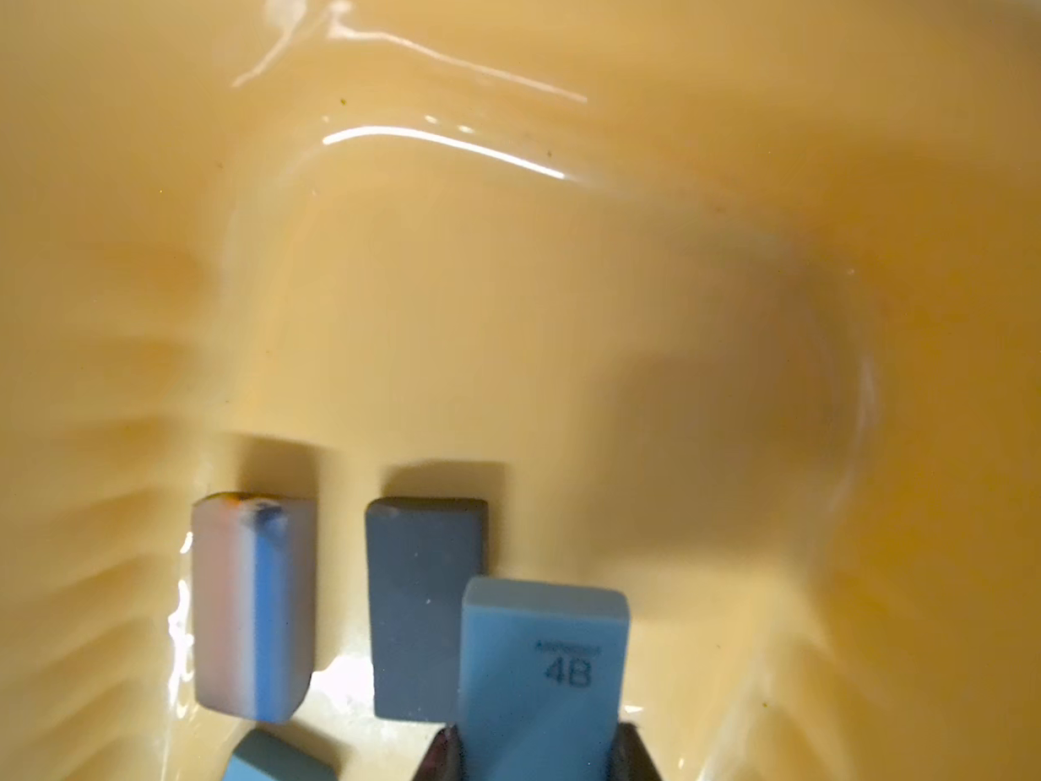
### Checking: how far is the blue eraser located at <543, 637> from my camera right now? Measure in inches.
Somewhere near 3.1 in.

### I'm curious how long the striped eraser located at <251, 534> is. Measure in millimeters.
close to 45 mm

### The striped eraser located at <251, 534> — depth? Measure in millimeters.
Close to 114 mm.

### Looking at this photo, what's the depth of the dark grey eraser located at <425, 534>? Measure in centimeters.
I'd say 11.5 cm.

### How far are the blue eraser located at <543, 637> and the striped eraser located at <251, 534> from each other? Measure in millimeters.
Roughly 69 mm in a straight line.

